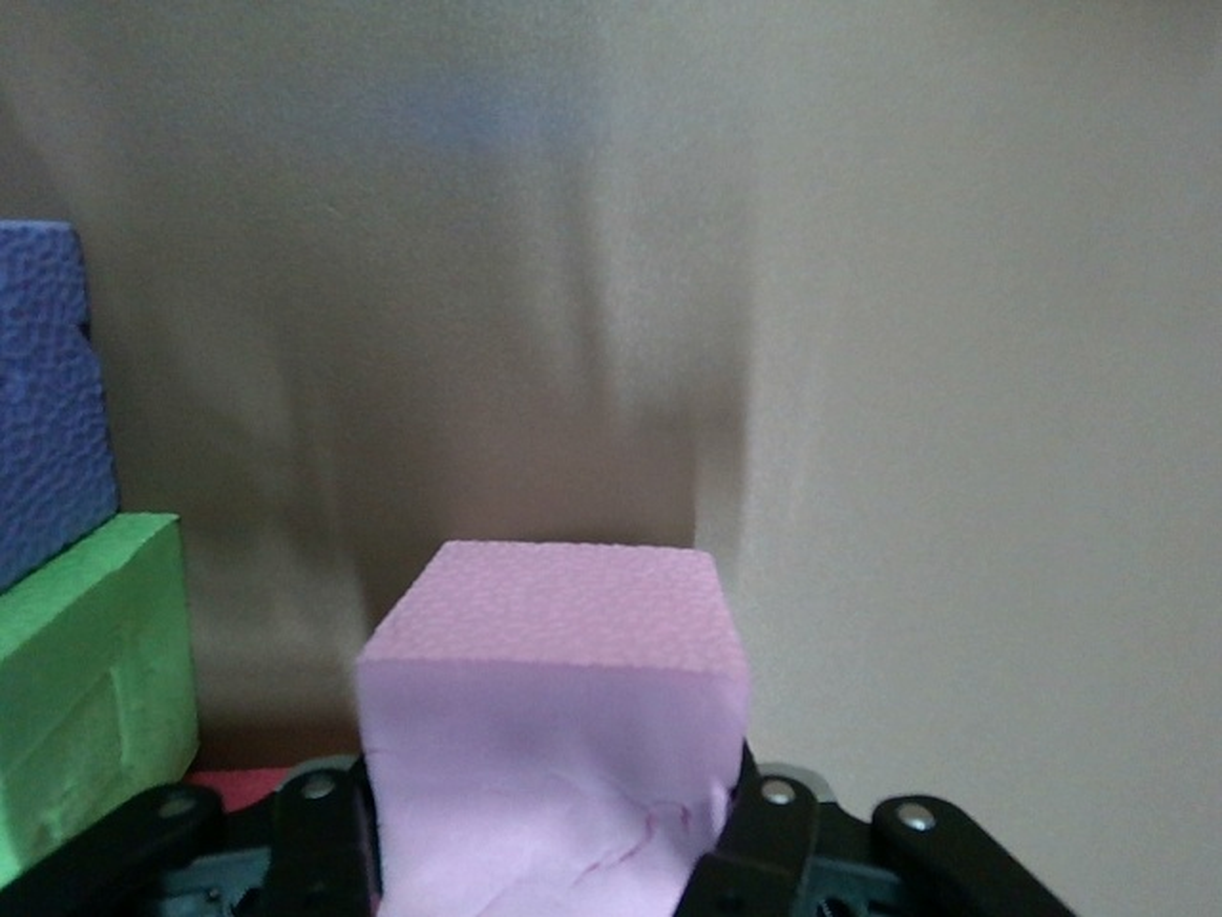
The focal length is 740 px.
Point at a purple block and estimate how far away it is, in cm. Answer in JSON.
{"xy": [58, 467], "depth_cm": 13.3}
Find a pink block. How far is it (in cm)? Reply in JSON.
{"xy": [554, 688], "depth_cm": 11.0}
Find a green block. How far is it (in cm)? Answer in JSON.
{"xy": [100, 726], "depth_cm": 13.2}
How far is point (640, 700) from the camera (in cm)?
11.0
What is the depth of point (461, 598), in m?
0.130
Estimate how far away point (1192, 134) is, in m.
0.158
